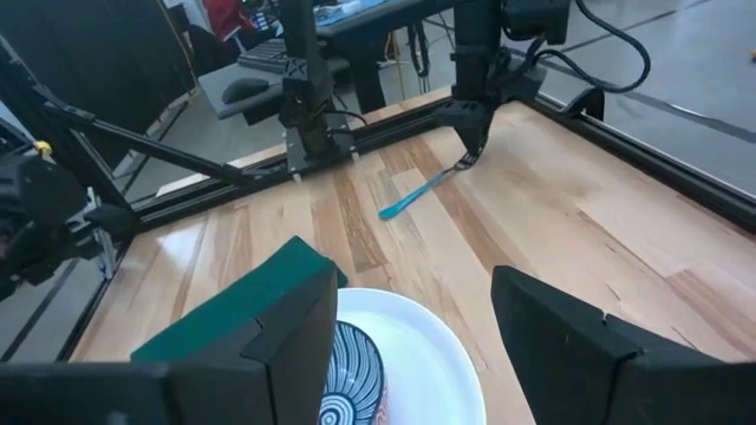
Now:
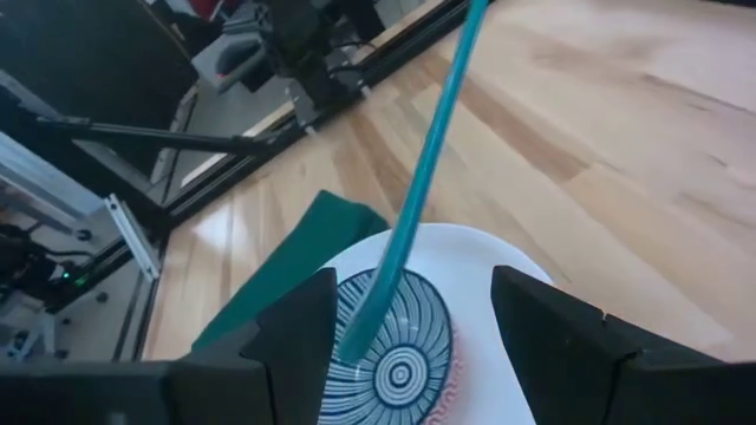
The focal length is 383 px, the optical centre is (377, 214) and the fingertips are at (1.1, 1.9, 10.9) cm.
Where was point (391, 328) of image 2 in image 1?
[331, 376]
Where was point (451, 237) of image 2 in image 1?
[400, 307]
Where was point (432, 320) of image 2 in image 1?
[368, 375]
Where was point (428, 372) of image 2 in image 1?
[353, 421]
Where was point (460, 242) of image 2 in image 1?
[406, 313]
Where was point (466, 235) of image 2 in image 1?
[413, 309]
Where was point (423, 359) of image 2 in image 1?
[352, 409]
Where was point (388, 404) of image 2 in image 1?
out of view
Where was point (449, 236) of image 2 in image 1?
[399, 306]
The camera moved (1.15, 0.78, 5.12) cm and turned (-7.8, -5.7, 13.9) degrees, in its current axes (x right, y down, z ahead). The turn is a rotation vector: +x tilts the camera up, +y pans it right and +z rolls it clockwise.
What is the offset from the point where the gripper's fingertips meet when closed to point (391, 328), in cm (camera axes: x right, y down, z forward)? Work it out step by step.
Same point in image 1: (331, 376)
Lens distortion: small, but the shift is too small to rely on once the turn is undone
Depth ≈ 28.9 cm
Right of the camera = (x - centre x) * depth / focal length = (391 - 377) * 28.9 / 383 = 1.1 cm
Down from the camera = (y - centre y) * depth / focal length = (328 - 214) * 28.9 / 383 = 8.6 cm
From the fingertips = (right, down, depth) - fingertips = (1.1, 8.6, 28.9) - (1.1, 1.9, 10.9) = (0.0, 6.7, 18.0) cm
Is that point where the fingertips would close? no
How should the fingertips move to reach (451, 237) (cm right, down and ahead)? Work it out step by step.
Same point in image 1: (400, 307)
Lens distortion: small
Corrected for the turn = (400, 307) rotated by (7.8, 5.7, -13.9) degrees = (453, 242)
Parallax in y = 242 - 237 = 5 px, too small to triangulate
Depth ≈ 31.7 cm
Right of the camera = (x - centre x) * depth / focal length = (451 - 377) * 31.7 / 383 = 6.1 cm
Down from the camera = (y - centre y) * depth / focal length = (237 - 214) * 31.7 / 383 = 1.9 cm
From the fingertips = (right, down, depth) - fingertips = (6.1, 1.9, 31.7) - (1.1, 1.9, 10.9) = (5.0, 0.0, 20.8) cm
Is that point where the fingertips would close? no
